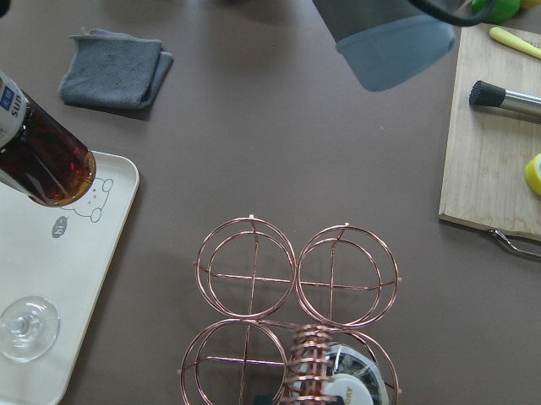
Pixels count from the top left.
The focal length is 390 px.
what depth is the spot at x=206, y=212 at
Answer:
49.1 cm.
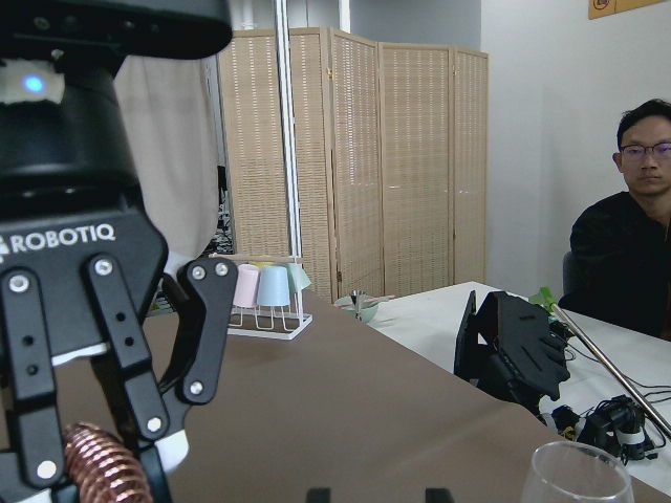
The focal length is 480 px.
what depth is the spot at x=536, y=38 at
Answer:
279.1 cm.
